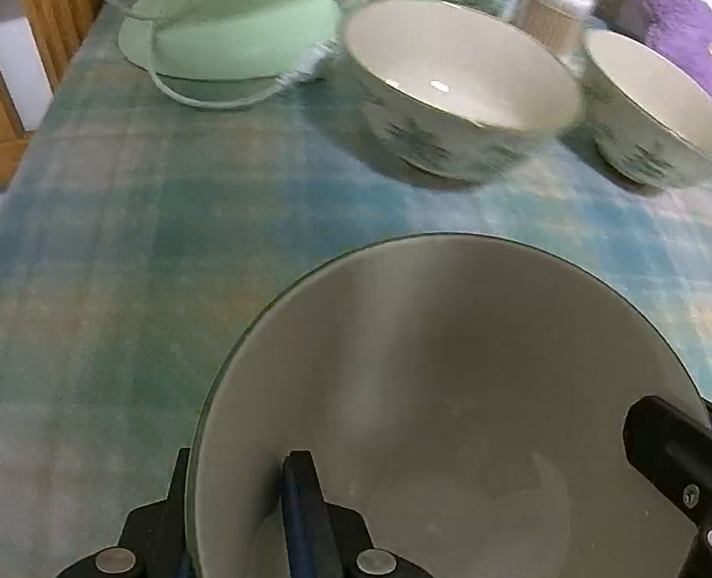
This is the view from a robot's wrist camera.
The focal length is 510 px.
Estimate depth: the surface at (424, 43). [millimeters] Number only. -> 265
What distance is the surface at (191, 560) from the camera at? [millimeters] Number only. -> 74
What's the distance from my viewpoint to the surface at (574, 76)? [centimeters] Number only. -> 23.8
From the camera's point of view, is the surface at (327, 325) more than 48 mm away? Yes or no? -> yes
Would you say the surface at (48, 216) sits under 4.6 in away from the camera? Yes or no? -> no
